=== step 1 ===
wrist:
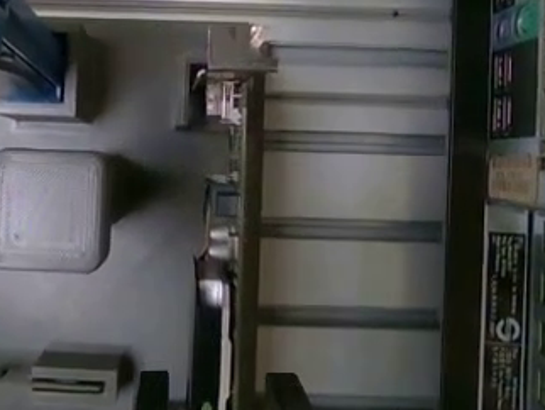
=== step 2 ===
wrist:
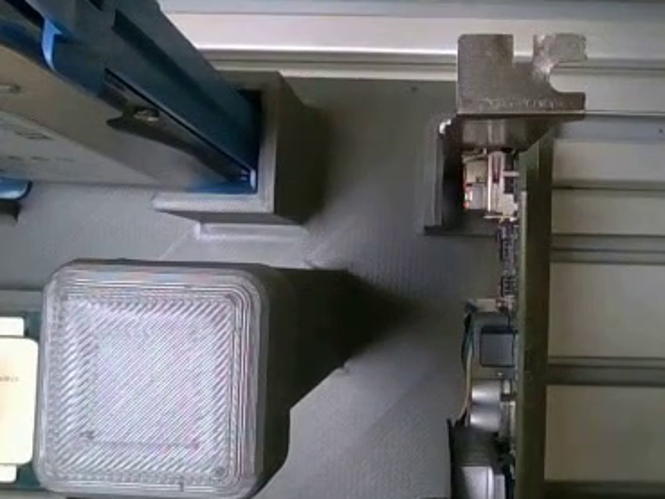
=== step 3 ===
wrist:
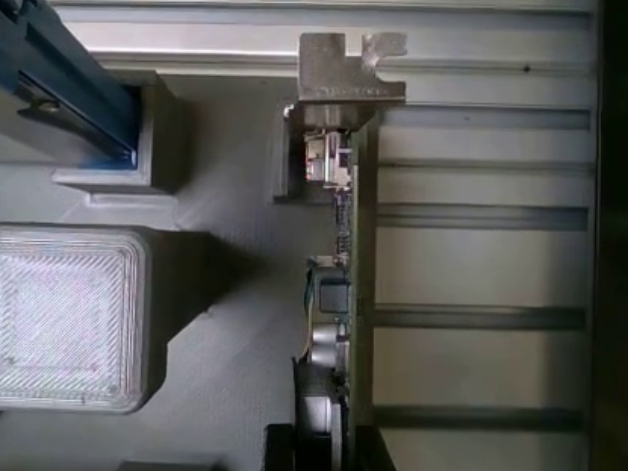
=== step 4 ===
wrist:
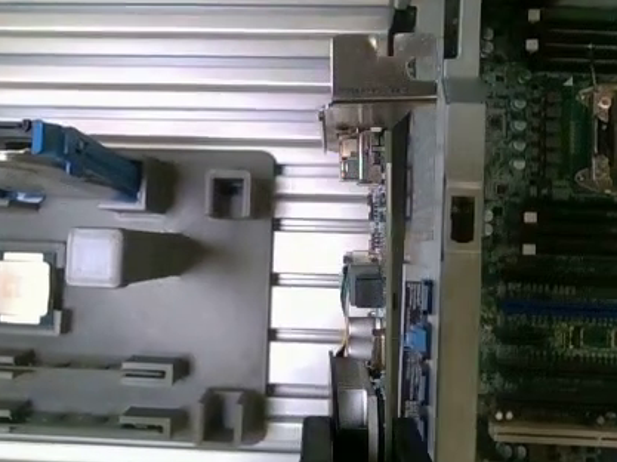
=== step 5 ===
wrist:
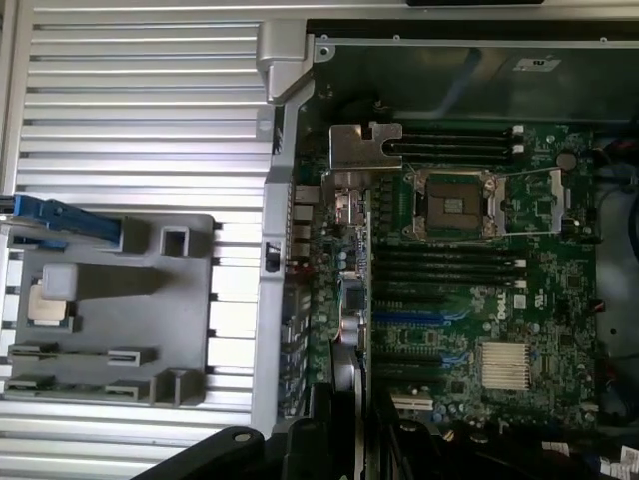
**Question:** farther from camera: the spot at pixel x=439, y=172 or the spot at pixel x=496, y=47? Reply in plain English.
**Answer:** Farther: the spot at pixel x=439, y=172

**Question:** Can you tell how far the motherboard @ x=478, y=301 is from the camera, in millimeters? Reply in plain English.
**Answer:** I'd say 397 mm.

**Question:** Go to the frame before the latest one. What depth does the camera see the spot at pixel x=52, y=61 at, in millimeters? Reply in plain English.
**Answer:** Approximately 441 mm.

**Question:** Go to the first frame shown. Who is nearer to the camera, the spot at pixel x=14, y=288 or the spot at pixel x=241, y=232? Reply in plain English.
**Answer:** It's the spot at pixel x=241, y=232.

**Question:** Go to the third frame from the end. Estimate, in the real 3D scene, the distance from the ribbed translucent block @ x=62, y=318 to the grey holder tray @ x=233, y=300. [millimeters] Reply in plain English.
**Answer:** ~144 mm

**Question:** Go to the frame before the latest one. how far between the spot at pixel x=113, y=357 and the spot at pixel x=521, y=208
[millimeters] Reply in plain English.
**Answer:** That's roughly 306 mm.

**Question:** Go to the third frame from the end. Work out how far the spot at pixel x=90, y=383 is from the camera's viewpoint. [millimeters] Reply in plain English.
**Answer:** The camera is 87 mm from the spot at pixel x=90, y=383.

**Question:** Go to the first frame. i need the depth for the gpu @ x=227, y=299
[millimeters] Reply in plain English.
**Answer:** I'd say 227 mm.

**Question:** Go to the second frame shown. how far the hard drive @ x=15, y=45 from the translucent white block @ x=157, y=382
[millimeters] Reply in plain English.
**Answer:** Best guess: 54 mm.

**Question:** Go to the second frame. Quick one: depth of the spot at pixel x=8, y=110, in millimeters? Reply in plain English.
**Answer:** Looks like 143 mm.

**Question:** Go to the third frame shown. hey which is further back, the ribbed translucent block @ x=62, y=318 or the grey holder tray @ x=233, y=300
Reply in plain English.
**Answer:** Farther: the grey holder tray

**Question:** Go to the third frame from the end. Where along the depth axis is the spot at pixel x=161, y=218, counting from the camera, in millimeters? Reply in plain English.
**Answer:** The spot at pixel x=161, y=218 sits about 229 mm away.

